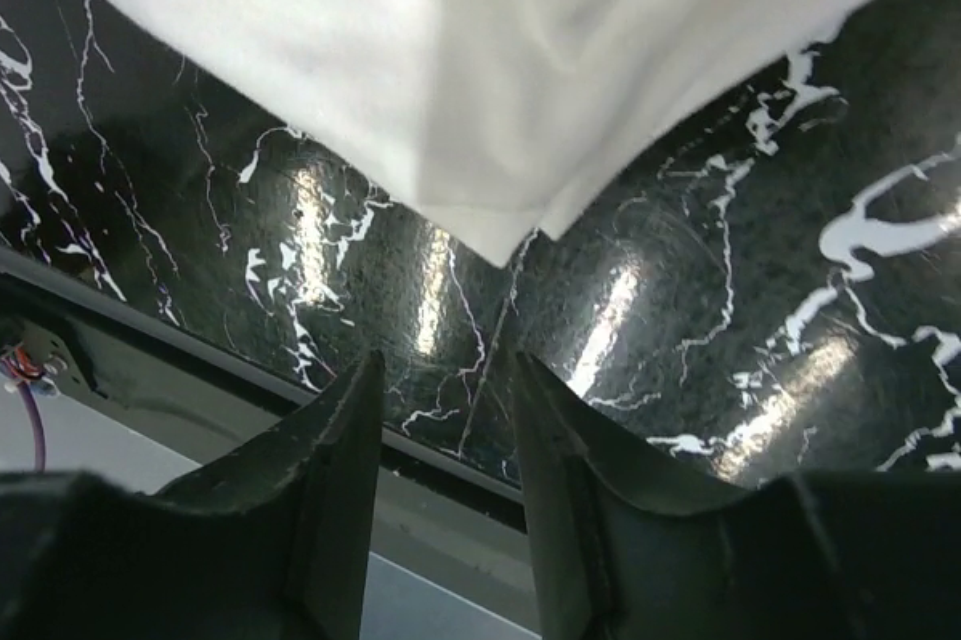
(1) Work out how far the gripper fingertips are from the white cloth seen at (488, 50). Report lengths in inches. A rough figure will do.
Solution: Approximately 3 inches.
